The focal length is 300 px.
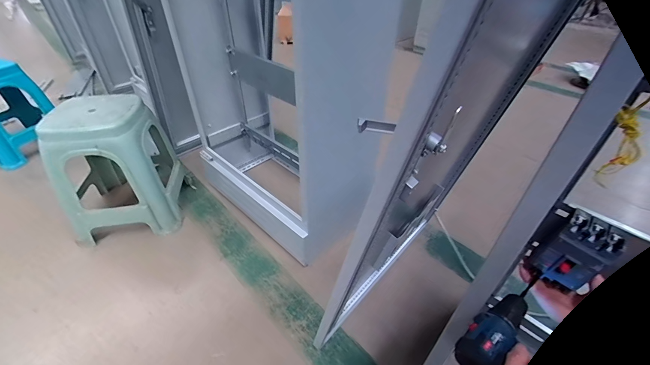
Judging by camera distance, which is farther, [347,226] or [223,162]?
[223,162]

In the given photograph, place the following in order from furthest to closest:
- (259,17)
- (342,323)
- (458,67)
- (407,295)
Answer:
(259,17)
(407,295)
(342,323)
(458,67)

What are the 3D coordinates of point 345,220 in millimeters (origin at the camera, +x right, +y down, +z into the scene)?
(69, 129, 1020)

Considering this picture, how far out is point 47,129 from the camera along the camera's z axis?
95.3cm

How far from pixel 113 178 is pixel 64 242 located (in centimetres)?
33.9

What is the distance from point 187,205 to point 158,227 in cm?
17.9

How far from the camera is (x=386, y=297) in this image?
3.455 feet

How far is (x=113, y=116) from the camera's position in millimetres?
1003

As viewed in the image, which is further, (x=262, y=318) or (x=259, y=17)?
(x=259, y=17)

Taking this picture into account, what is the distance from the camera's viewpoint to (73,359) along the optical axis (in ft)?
2.81

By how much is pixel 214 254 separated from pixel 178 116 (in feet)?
2.30

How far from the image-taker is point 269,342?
0.91 m

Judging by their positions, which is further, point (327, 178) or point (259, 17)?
point (259, 17)

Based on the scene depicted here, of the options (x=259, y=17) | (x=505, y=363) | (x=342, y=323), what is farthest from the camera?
(x=259, y=17)

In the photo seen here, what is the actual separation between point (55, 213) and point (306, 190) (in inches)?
41.63

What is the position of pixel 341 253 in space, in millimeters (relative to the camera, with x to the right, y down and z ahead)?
(59, 249, 1064)

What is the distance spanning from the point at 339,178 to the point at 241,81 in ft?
2.14

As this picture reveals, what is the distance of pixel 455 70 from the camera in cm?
30.3

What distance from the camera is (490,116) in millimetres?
885

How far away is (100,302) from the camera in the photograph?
978 mm

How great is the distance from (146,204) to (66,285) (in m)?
0.35

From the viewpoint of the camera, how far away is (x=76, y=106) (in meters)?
1.06

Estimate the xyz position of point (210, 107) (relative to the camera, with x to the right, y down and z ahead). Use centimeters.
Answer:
(-50.8, -33.3, 134.1)
